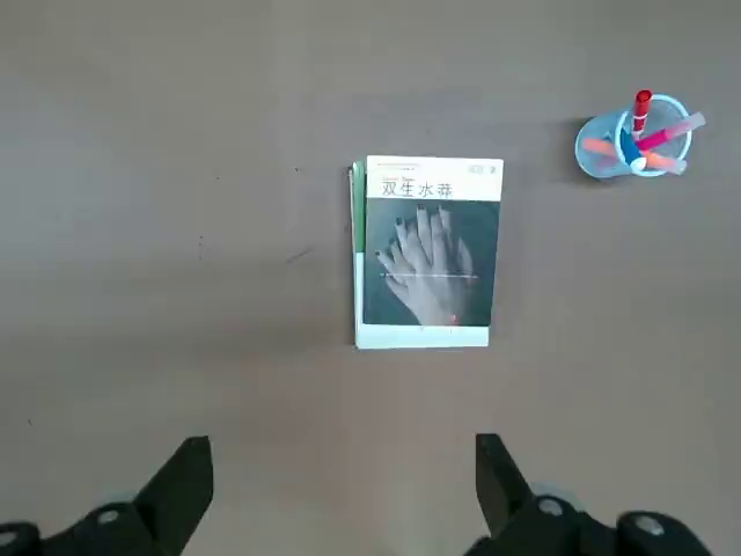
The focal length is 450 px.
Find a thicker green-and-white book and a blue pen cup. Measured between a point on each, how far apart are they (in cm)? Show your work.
Thicker green-and-white book: at (358, 261), depth ≈ 57.3 cm
Blue pen cup: at (633, 141), depth ≈ 53.2 cm
Gap across the image ≈ 35.9 cm
Depth gap = 57.3 - 53.2 = 4.1 cm
Distance = sqrt(gap across the image^2 + depth gap^2) = sqrt(35.9^2 + 4.1^2) = 36.1 cm
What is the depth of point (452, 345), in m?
0.598
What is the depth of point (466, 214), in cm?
55.3
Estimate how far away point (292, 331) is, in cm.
62.6
